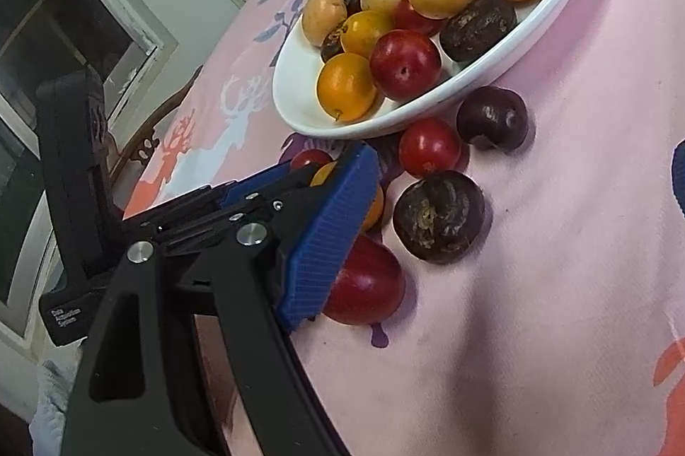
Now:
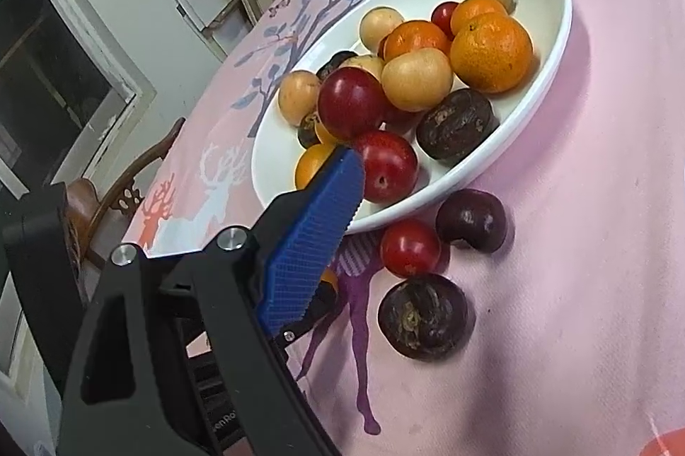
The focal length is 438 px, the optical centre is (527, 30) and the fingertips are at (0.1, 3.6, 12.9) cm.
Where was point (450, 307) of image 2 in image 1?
[468, 202]
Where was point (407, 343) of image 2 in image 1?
[422, 242]
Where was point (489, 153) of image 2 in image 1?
[510, 49]
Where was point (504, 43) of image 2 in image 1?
out of view
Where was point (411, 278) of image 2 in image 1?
[429, 176]
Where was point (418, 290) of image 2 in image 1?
[435, 185]
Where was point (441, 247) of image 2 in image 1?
[461, 146]
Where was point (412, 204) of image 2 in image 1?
[432, 100]
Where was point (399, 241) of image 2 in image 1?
[418, 140]
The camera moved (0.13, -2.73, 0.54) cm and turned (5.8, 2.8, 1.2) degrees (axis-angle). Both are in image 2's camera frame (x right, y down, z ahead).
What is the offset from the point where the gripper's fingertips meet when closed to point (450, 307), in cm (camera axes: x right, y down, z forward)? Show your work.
Match in image 1: (468, 202)
Lens distortion: too large to triangulate
Depth ~ 14.8 cm
Right of the camera ~ -3.1 cm
Down from the camera ~ 11.1 cm
Offset = (right, down, depth) - fingertips = (-3.1, 11.1, 14.8) - (0.1, 3.6, 12.9) = (-3.2, 7.5, 1.9) cm
If I closed now, would that point be between the fingertips? no
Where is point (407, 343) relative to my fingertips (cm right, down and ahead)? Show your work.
Match in image 1: (422, 242)
Lens distortion: too large to triangulate
Depth ~ 13.9 cm
Right of the camera ~ -4.8 cm
Down from the camera ~ 12.7 cm
Offset = (right, down, depth) - fingertips = (-4.8, 12.7, 13.9) - (0.1, 3.6, 12.9) = (-4.9, 9.1, 1.0) cm
If I closed now, would that point be between the fingertips? no
